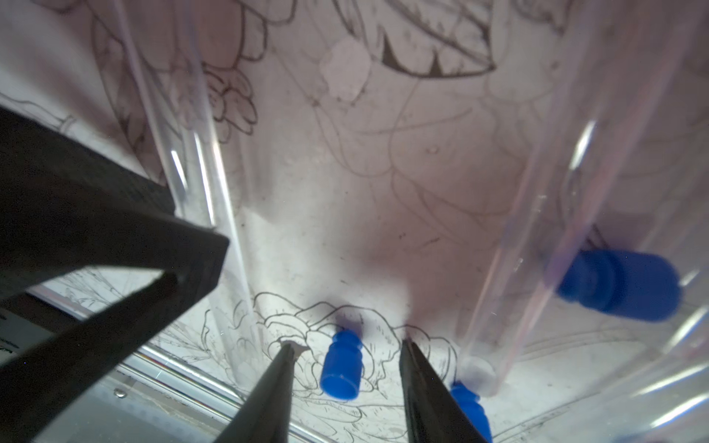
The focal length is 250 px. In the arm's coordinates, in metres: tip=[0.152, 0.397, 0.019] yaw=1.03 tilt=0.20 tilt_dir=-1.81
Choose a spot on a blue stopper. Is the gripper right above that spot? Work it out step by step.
Blue stopper: pixel (341, 375)
Going straight down, the gripper lands at: (350, 358)
Offset right in the image ~ -0.002 m
Offset up in the image ~ 0.001 m
Image right, in the arm's axes = (cos(yaw), sin(yaw)) = (cos(1.03), sin(1.03)) = (0.515, 0.857)
Image up, in the arm's axes = (-sin(yaw), cos(yaw)) = (-0.857, 0.515)
Move = offset right * image right + offset up * image up = -0.002 * (0.515, 0.857) + 0.001 * (-0.857, 0.515) = (-0.002, -0.001) m
New position = tip + move = (0.152, 0.397) + (-0.002, -0.001) = (0.150, 0.396) m
Distance to move = sqrt((-0.002)**2 + (-0.001)**2) = 0.002 m
Lined up (within 0.02 m)? 0.002 < 0.02, so yes
